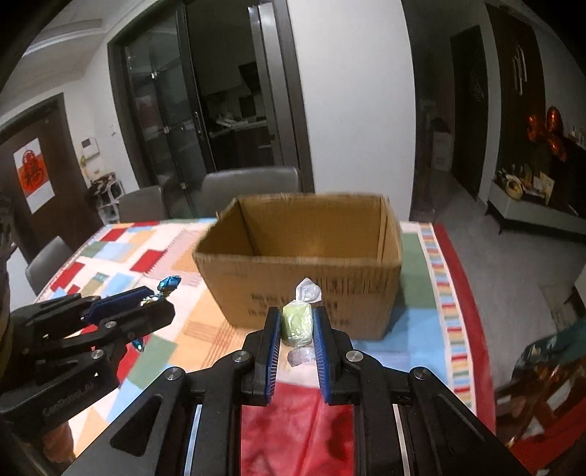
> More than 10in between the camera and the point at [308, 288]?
No.
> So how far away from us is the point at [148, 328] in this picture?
10.8cm.
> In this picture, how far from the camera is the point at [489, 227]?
154.7cm.
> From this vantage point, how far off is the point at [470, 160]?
194.4cm.
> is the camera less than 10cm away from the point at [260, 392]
Yes.
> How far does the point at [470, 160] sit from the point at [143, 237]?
310.8cm.
